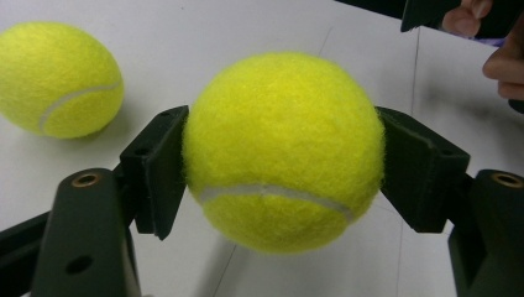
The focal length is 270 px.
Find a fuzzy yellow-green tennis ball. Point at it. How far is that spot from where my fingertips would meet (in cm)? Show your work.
Where the fingertips would meet: pixel (273, 136), depth ≈ 10.8 cm
Fuzzy yellow-green tennis ball: pixel (61, 77), depth ≈ 13.5 cm
Ahead = object depth - fingertip depth = 13.5 - 10.8 = 2.7 cm
Right of the fingertips ≈ -10.6 cm
Down from the fingertips ≈ -3.1 cm
Distance = sqrt(ahead^2 + right^2 + down^2) = sqrt(2.7^2 + (-10.6)^2 + (-3.1)^2) = 11.4 cm
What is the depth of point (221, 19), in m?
0.277
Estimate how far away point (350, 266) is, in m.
0.153
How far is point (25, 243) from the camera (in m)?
0.064
